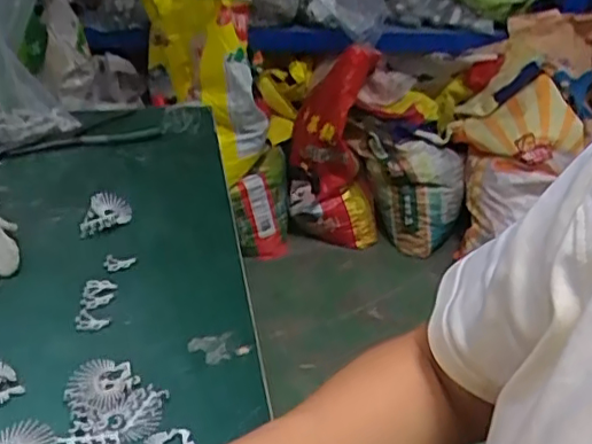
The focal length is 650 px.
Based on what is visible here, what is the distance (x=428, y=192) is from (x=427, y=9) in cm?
54.5

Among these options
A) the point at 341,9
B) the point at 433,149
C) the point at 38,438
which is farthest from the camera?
the point at 433,149

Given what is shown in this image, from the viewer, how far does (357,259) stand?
190.7 cm

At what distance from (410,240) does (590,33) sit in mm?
769

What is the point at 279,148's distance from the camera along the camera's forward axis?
1.92m

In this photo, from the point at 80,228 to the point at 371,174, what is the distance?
1.40m

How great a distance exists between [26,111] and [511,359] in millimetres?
621

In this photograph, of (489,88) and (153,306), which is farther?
(489,88)

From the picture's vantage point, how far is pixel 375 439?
0.36 meters

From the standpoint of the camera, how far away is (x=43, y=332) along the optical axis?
504 mm

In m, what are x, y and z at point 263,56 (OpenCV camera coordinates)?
(-0.093, -0.467, 1.833)

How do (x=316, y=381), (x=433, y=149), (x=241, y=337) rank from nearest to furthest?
1. (x=241, y=337)
2. (x=316, y=381)
3. (x=433, y=149)

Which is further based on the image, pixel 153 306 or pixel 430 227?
pixel 430 227

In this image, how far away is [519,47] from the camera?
1896mm

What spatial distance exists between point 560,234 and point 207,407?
0.27 metres

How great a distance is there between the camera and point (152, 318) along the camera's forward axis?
0.53m

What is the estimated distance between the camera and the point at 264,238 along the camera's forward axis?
74.29 inches

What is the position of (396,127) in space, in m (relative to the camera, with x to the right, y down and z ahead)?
(0.290, -0.272, 1.872)

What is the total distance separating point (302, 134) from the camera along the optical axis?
1861 millimetres

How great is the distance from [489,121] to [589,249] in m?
1.61

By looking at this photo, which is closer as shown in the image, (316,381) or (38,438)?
(38,438)

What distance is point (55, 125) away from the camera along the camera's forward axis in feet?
2.56

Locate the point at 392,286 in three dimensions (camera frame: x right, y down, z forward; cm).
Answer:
(27.3, 18.1, 182.7)
